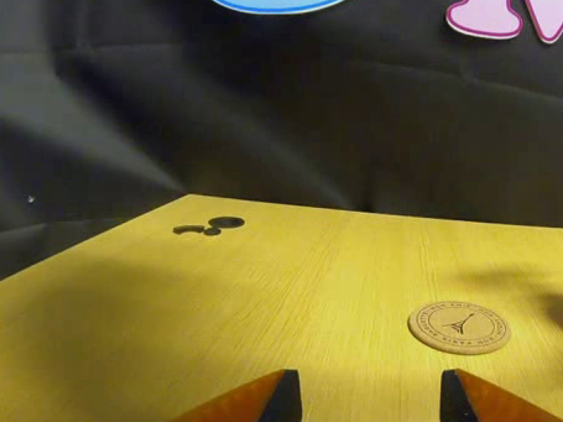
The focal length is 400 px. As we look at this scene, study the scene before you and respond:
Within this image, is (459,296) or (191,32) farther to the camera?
(191,32)

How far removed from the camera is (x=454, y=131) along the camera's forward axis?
22.00 inches

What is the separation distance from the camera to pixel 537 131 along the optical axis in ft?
1.694

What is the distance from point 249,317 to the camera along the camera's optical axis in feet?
1.111

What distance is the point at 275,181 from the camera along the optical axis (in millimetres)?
682

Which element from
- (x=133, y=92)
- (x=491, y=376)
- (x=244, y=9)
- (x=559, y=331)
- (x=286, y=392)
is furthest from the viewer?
(x=133, y=92)

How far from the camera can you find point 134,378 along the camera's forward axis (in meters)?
0.246

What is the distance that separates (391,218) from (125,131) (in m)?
0.502

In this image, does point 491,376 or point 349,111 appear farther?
point 349,111

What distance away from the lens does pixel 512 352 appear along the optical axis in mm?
260

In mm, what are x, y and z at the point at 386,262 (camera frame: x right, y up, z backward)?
(125, -72, -462)

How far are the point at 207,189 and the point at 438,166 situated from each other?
41.0cm

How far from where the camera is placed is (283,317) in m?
0.341

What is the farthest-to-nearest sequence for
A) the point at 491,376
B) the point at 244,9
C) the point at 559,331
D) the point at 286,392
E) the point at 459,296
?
the point at 244,9
the point at 459,296
the point at 559,331
the point at 491,376
the point at 286,392

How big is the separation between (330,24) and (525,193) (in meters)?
0.445

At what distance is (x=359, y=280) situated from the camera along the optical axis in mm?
417

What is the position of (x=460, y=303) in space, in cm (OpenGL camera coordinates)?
(17.2, -10.6, -35.0)

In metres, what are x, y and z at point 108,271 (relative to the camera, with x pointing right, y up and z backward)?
(-0.199, -0.076, -0.415)

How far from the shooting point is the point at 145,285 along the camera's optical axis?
39.1 centimetres

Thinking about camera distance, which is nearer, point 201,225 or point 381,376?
point 381,376

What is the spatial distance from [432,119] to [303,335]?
0.430m

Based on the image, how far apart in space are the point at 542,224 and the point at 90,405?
2.293 ft

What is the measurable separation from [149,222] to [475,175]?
1.723 ft
